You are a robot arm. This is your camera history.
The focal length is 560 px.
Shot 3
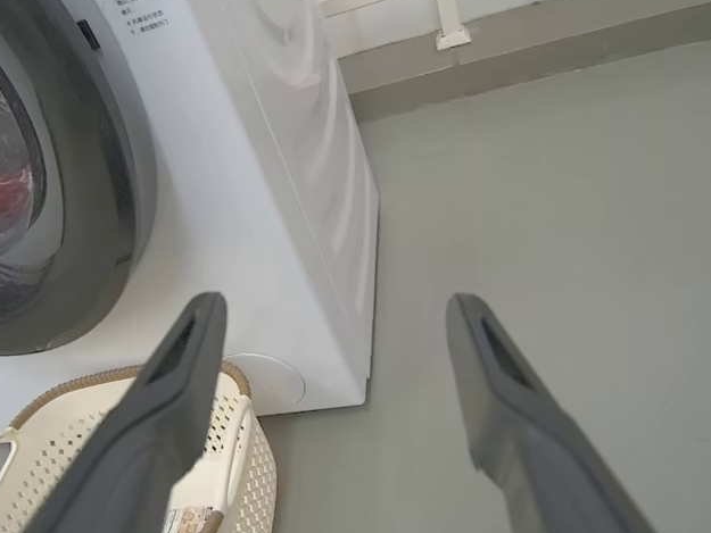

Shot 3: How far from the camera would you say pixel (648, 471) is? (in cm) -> 53.1
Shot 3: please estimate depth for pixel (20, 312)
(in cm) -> 50.4
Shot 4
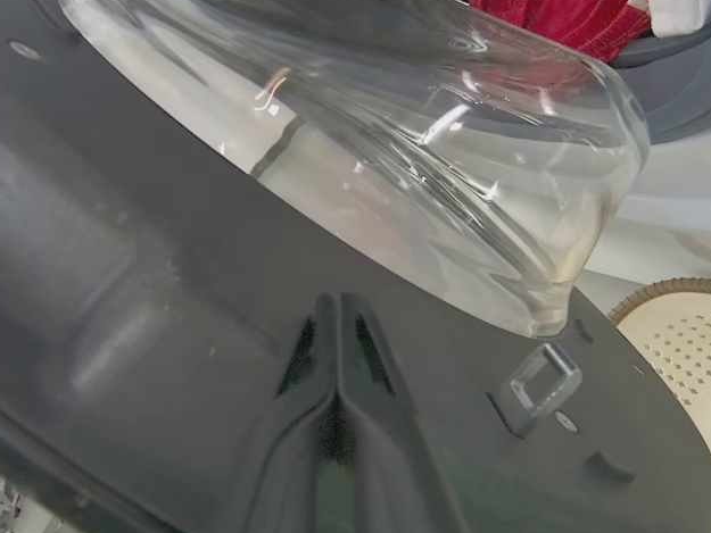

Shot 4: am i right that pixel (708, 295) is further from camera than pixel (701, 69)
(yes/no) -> Yes
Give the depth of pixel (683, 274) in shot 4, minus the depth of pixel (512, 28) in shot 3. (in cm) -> -77.9
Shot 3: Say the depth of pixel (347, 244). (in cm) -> 69.7
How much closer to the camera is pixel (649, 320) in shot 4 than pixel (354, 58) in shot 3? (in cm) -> 90.9
